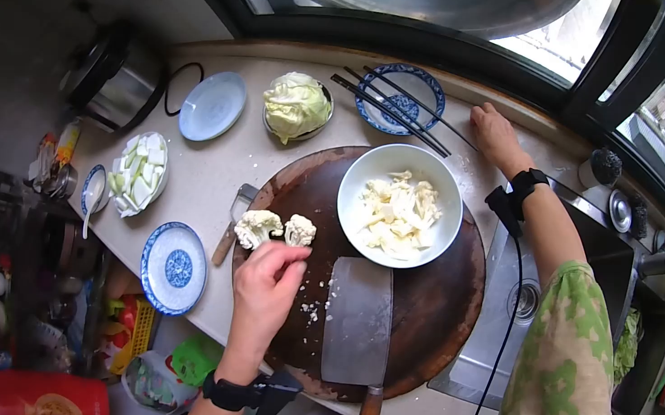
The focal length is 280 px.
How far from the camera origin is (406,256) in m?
0.34

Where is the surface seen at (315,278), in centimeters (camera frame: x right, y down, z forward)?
(-2.4, 10.1, 38.9)

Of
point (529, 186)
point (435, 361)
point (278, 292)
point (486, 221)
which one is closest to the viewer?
point (278, 292)

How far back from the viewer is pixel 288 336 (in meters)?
0.38

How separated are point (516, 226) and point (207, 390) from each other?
437 millimetres

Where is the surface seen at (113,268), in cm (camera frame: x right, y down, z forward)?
(-95.3, 25.2, 91.5)

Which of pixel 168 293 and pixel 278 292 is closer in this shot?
pixel 278 292

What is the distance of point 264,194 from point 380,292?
231mm

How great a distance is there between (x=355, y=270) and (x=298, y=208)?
125 millimetres

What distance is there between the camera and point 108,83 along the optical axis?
20.01 inches

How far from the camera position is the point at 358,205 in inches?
14.95

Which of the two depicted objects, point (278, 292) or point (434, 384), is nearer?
point (278, 292)

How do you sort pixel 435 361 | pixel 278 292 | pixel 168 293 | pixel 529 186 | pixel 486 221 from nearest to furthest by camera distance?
pixel 278 292 < pixel 529 186 < pixel 435 361 < pixel 486 221 < pixel 168 293

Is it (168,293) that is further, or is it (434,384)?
(168,293)

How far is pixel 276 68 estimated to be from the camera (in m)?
0.56

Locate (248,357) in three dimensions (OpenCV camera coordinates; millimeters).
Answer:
(-79, 145, 231)

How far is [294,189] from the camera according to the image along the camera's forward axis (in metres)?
0.42

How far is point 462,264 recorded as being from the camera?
35.9 centimetres

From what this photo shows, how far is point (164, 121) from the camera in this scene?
593 mm

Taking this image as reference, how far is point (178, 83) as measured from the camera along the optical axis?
607 mm

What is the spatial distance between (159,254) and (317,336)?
37.4 cm

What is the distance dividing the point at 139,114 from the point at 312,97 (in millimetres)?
521

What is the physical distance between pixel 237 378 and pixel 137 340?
57.75 inches
